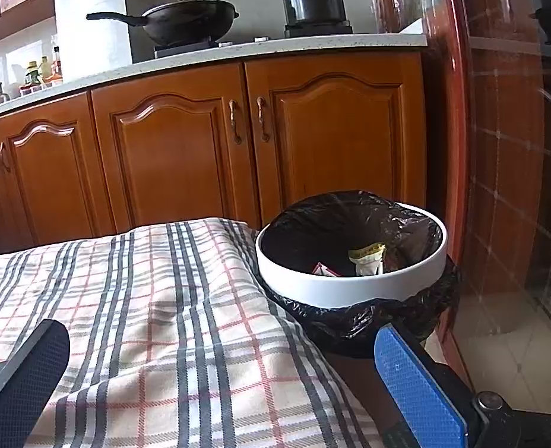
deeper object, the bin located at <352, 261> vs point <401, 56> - point <401, 56>
